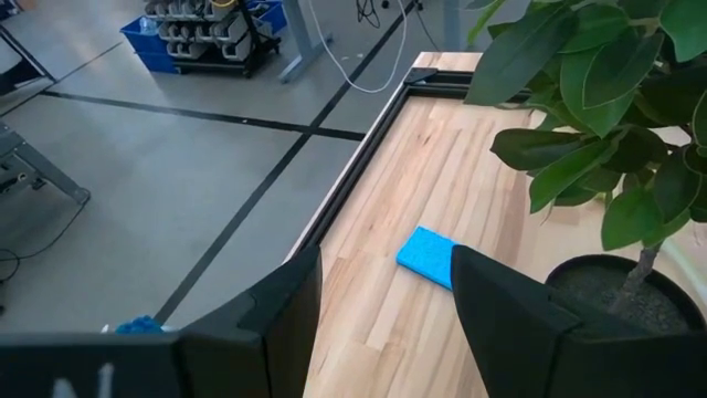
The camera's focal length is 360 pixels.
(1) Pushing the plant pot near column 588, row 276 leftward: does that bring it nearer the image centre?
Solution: Yes.
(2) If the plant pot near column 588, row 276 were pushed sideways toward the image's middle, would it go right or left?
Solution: Left.
